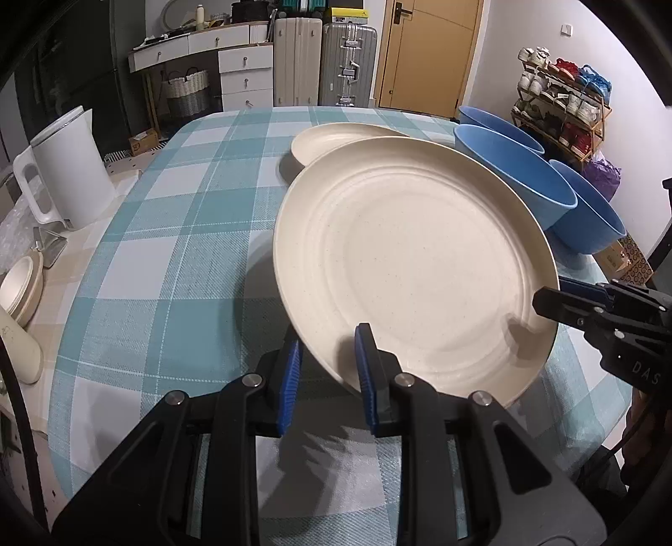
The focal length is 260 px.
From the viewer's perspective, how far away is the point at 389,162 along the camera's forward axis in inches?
7.48

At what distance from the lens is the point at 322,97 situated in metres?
1.63

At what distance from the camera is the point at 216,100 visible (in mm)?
1660

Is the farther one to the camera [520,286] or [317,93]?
[317,93]

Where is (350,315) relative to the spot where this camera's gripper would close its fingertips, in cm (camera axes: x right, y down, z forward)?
(1.3, -0.5, 1.4)

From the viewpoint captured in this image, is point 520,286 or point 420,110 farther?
point 420,110

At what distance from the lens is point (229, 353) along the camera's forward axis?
174mm

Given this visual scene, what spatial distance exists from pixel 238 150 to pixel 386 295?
36.1 centimetres

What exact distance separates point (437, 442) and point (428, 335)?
109 mm

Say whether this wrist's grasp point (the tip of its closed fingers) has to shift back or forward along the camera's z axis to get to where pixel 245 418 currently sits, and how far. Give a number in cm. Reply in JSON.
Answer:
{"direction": "back", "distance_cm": 7.3}

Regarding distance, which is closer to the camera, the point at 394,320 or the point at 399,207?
the point at 394,320

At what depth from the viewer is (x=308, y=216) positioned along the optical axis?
16.0 centimetres

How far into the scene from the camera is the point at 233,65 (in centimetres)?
134.2

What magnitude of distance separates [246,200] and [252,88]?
5.859 feet

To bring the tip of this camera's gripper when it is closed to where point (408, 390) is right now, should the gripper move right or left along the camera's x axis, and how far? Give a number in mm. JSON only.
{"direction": "right", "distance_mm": 24}

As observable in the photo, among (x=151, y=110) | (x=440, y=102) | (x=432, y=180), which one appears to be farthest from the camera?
(x=440, y=102)

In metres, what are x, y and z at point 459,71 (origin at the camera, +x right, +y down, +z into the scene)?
(1.456, -2.127, 1.996)

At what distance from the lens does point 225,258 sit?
0.23 meters

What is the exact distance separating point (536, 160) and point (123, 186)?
87.8 centimetres

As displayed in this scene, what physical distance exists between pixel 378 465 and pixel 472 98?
3374mm

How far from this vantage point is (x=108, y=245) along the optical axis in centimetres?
23.3

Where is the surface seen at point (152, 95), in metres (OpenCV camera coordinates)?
(-1.489, -1.406, 1.437)

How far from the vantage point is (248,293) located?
0.21 meters

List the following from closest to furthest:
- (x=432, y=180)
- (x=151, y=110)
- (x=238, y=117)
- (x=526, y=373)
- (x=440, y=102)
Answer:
1. (x=526, y=373)
2. (x=432, y=180)
3. (x=238, y=117)
4. (x=151, y=110)
5. (x=440, y=102)

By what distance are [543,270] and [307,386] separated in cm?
20.0

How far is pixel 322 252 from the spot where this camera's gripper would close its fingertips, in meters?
0.05

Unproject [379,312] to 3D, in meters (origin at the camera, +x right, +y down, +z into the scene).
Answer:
(0.031, 0.030, 0.151)
